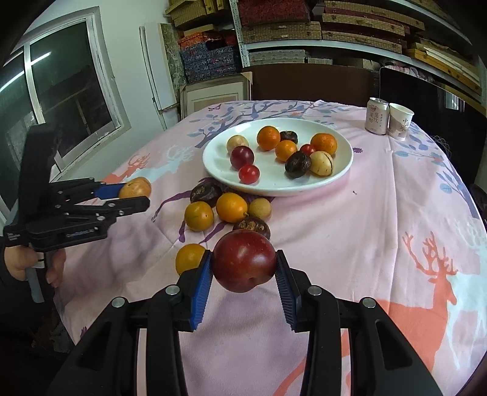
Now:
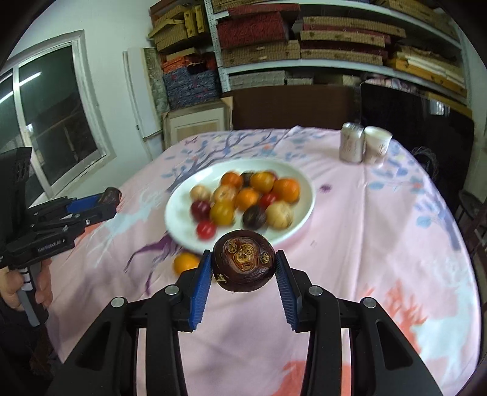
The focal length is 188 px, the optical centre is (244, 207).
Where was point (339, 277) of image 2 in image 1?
[383, 221]
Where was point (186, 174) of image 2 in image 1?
[215, 132]
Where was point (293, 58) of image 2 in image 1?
[315, 38]
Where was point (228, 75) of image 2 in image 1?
[248, 51]
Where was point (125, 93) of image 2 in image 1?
[141, 66]
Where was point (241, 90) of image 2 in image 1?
[261, 66]
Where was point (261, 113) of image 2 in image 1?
[280, 89]
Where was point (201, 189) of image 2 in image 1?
[239, 138]
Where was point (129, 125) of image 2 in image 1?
[146, 98]
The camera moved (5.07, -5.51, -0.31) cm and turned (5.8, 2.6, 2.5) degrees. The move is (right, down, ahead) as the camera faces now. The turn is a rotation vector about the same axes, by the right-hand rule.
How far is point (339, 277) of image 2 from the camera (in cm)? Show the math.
In image 1: (383, 221)
Lens distortion: too large to triangulate
Depth ≈ 19.8 cm
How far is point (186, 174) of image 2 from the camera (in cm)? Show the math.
In image 1: (215, 132)
Lens distortion: too large to triangulate
Depth ≈ 48.5 cm
